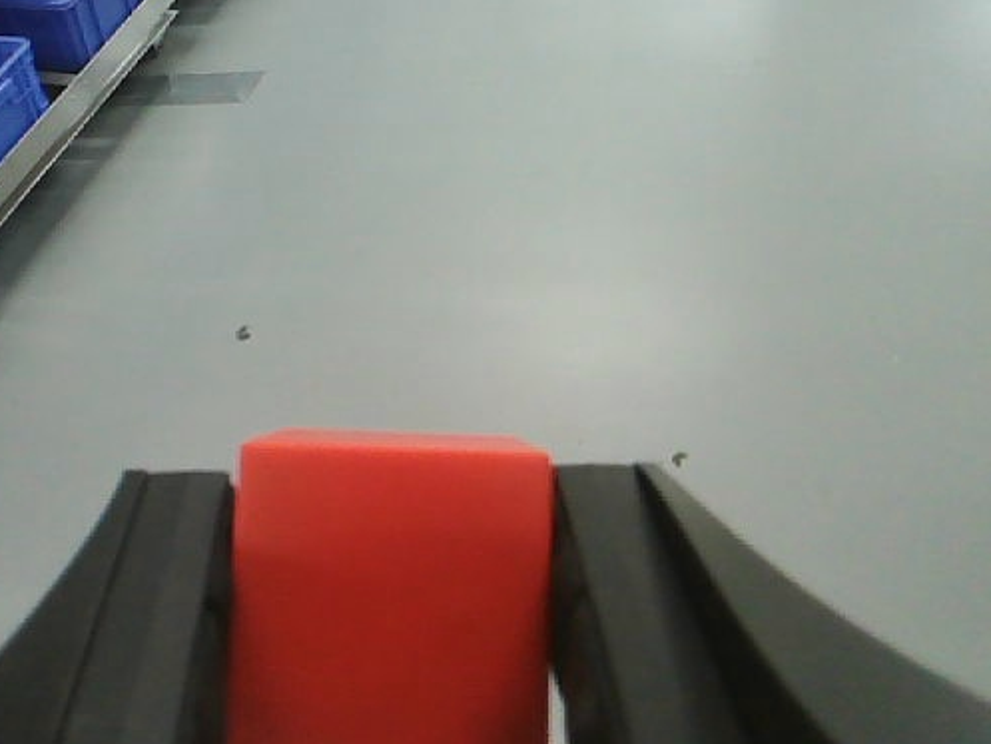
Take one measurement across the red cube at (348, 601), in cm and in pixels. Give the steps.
Real size: about 3.5 cm
Opposite edges: (234, 598), (551, 609)
Size in pixels = sqrt((551 - 234)^2 + (609 - 598)^2) = 317 px
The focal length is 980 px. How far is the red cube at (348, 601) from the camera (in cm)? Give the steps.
Depth = focal length * real size / size in pixels = 980 * 3.5 / 317 = 10.8 cm
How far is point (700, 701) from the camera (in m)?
0.088
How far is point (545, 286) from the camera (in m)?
1.569
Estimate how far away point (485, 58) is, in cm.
212.9
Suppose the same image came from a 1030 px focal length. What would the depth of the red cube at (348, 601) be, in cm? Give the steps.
Depth = focal length * real size / size in pixels = 1030 * 3.5 / 317 = 11.4 cm
